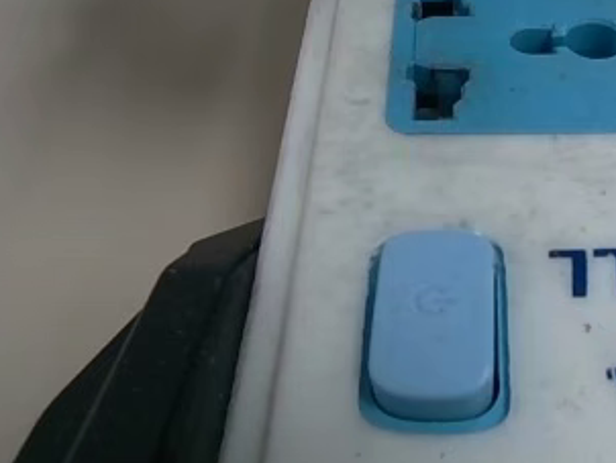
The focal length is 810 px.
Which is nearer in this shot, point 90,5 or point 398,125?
point 398,125

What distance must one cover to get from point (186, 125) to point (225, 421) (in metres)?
0.07

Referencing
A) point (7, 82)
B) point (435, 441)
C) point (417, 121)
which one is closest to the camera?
point (435, 441)

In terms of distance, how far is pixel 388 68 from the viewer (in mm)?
95

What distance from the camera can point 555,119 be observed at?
8.3 cm

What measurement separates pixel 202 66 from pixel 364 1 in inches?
1.93

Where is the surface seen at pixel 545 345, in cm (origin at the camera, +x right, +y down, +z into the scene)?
(2.0, 1.0, 6.7)

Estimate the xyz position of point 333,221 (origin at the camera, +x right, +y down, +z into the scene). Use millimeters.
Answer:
(3, -1, 82)

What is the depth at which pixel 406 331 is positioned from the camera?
0.07m

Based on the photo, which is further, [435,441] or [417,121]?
[417,121]

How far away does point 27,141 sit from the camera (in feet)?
0.46

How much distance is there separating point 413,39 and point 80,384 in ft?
0.18

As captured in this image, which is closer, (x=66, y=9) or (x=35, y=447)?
(x=35, y=447)

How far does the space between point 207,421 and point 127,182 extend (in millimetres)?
69

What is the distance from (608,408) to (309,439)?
25 mm

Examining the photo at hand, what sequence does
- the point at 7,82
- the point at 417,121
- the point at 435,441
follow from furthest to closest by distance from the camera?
1. the point at 7,82
2. the point at 417,121
3. the point at 435,441

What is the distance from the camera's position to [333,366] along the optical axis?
0.07m

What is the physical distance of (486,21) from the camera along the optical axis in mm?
94

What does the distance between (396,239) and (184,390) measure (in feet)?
0.08

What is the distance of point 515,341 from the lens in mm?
68

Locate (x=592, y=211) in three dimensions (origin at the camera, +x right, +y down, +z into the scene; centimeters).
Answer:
(2.7, -0.2, 7.5)

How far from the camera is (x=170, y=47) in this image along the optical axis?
149mm

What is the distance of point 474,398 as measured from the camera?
0.215 feet
